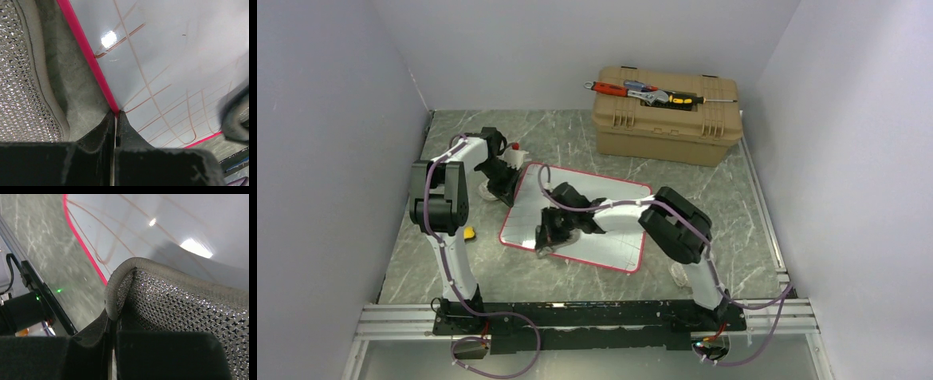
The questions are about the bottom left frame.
the whiteboard at (x=222, y=220) / the spot at (x=5, y=233) distance: 480 mm.
the spot at (x=180, y=205) camera range: 93 mm.
less depth (the whiteboard at (x=222, y=220) vs the spot at (x=21, y=273)): The whiteboard at (x=222, y=220).
viewer distance to the spot at (x=5, y=233): 408 mm.
depth of the spot at (x=131, y=265): 102 mm.
depth of the spot at (x=49, y=362): 30 mm.
depth to the spot at (x=160, y=261): 115 mm.
the spot at (x=180, y=205) / the spot at (x=160, y=261) distance: 36 mm.
